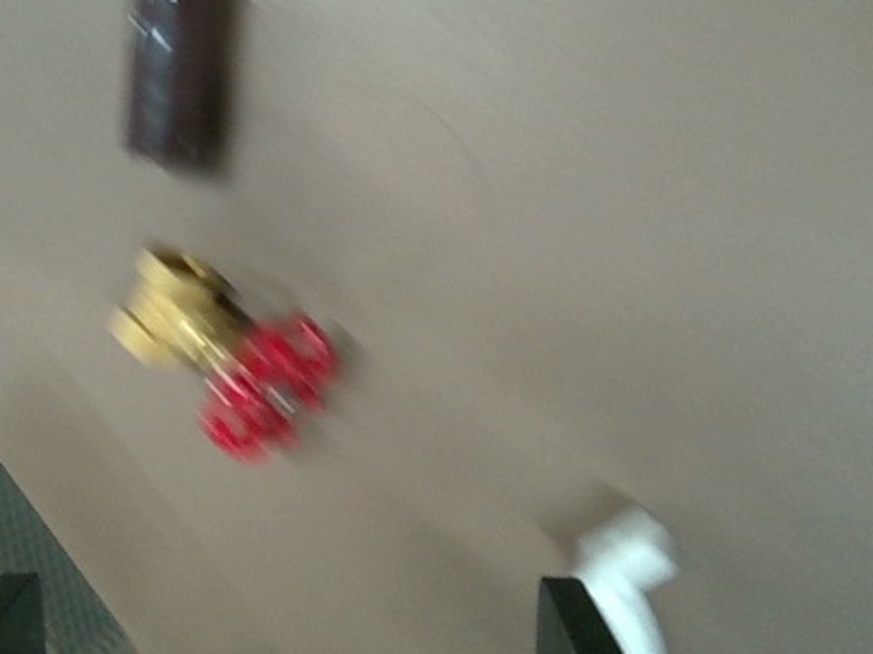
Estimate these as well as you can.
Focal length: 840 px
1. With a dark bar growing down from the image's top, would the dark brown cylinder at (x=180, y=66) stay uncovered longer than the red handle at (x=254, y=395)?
No
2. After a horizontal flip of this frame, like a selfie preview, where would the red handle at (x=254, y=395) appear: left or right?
Right
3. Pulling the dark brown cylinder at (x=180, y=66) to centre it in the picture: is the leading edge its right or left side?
Right
